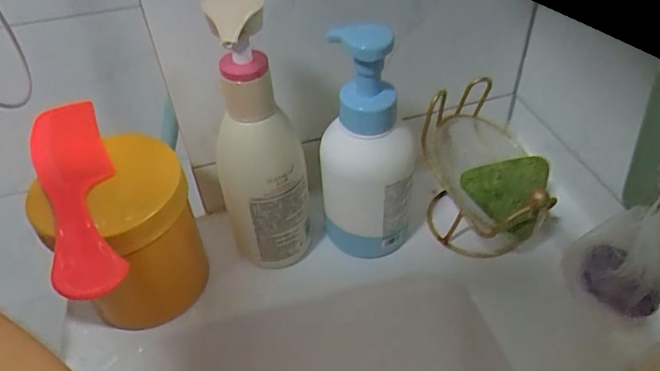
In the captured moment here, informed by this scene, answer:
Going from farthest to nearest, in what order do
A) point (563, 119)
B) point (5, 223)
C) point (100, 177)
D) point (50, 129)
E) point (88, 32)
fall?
point (5, 223) → point (88, 32) → point (563, 119) → point (50, 129) → point (100, 177)

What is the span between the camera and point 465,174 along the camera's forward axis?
455 millimetres

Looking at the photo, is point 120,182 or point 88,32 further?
point 88,32

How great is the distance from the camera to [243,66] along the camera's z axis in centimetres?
34.5

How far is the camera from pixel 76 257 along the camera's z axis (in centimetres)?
31.3

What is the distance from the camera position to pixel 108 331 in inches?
16.72

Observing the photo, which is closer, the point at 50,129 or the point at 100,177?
the point at 100,177

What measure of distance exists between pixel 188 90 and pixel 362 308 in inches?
9.78

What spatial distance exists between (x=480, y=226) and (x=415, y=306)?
9.5 centimetres

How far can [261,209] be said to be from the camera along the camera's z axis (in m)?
0.402

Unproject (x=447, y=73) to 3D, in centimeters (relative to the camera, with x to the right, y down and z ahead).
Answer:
(13.5, -12.9, 57.0)

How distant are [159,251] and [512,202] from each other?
30.2 cm

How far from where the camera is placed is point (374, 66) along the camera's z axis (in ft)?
1.169

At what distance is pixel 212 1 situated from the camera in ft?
1.019

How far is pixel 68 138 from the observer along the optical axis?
403 millimetres

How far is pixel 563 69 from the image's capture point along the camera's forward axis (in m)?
0.466

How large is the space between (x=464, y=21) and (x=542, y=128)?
135 mm

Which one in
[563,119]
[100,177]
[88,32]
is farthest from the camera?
[88,32]

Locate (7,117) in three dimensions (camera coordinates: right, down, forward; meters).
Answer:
(-0.500, -0.105, 0.772)

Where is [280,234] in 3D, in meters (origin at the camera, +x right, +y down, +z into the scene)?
(-0.043, 0.042, 0.426)

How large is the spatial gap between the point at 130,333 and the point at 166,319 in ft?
0.103

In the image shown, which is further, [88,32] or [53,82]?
[53,82]

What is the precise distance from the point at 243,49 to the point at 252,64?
1.3 cm
